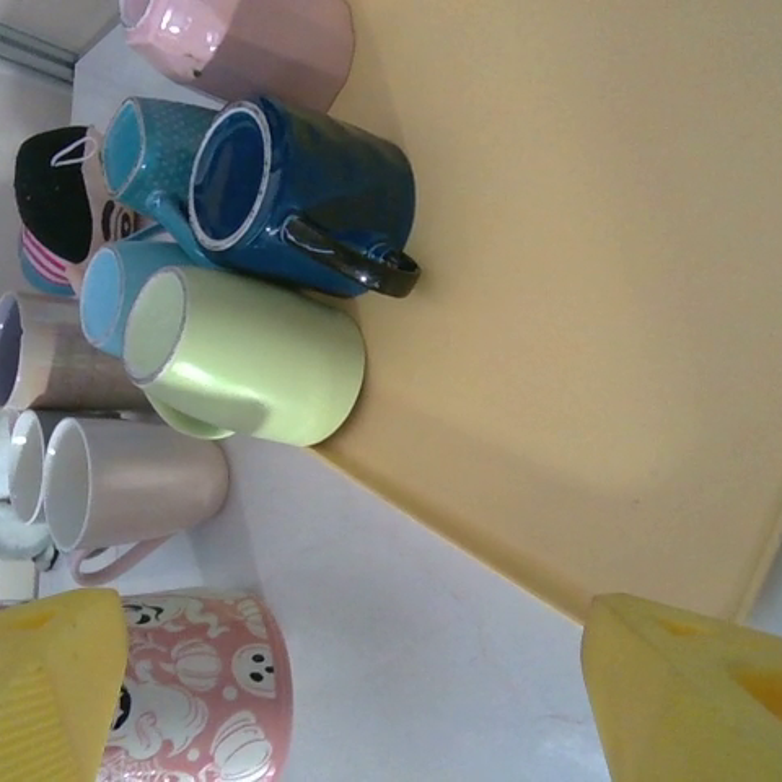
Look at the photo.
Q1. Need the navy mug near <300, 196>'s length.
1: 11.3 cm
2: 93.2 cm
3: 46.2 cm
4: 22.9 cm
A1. 1: 11.3 cm

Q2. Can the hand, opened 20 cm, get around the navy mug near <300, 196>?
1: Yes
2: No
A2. 1: Yes

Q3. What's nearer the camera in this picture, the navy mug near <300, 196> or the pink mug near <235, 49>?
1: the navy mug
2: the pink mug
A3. 1: the navy mug

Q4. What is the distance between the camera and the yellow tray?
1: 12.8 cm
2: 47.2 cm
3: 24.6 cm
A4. 3: 24.6 cm

